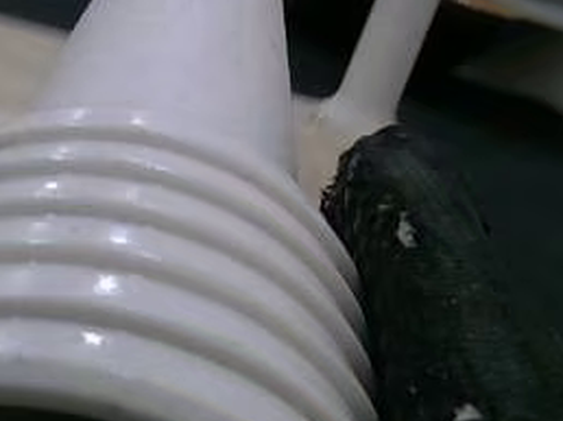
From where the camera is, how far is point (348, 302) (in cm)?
7.1

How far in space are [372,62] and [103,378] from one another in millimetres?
503

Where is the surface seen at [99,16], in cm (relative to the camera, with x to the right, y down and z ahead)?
(-2.2, -2.4, 10.4)

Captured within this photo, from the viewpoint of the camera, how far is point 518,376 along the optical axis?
0.06m

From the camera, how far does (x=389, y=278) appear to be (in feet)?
0.24

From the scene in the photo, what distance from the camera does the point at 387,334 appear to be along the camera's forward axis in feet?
0.23

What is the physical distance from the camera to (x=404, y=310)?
69 millimetres

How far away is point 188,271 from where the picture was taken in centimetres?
6.1

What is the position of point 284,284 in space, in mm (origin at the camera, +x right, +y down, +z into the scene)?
(0, 5, 65)

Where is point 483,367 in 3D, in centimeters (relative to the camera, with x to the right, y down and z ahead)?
(1.4, 1.1, 6.3)

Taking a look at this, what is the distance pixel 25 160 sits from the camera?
66 mm

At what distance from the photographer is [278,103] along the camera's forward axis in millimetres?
101

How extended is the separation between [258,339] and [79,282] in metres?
0.01

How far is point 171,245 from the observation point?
0.06 m
